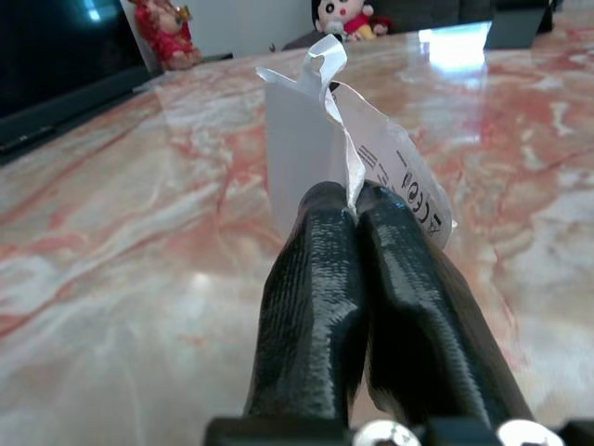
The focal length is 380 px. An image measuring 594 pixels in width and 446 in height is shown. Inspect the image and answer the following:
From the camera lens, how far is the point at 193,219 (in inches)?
12.29

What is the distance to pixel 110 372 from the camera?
0.199 m

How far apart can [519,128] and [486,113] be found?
4.9 centimetres

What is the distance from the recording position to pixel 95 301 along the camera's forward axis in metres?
0.249

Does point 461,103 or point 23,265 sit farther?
point 461,103

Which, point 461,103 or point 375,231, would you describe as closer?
point 375,231

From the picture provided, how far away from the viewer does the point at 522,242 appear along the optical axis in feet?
0.728

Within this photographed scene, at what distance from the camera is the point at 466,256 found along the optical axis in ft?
0.724

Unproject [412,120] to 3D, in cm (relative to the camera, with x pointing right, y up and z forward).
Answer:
(12.5, 10.9, 40.4)

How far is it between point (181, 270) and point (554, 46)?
1.963 ft

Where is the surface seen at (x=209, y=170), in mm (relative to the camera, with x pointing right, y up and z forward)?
(-88, 53, 388)

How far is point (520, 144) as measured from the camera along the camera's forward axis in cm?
31.7

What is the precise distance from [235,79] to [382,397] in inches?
29.12

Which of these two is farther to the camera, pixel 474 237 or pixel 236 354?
pixel 474 237

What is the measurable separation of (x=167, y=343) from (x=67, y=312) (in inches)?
3.40

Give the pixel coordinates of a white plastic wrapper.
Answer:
(347, 149)

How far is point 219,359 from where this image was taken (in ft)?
0.634

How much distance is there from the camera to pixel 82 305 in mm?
249
